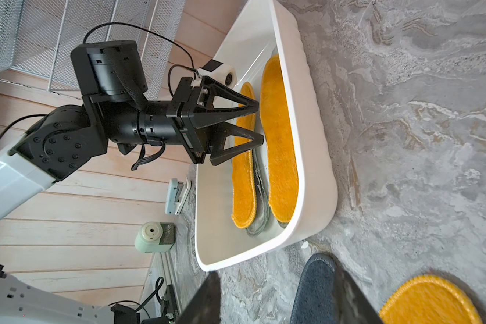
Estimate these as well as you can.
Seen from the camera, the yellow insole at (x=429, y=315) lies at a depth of 18 cm.
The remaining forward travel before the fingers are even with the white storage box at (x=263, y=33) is 40 cm.
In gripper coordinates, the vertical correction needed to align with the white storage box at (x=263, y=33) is 6 cm up.
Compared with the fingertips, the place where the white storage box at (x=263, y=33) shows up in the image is higher.
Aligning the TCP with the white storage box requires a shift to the left.
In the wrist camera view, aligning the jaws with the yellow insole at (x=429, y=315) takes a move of 11 cm to the right and 9 cm down.
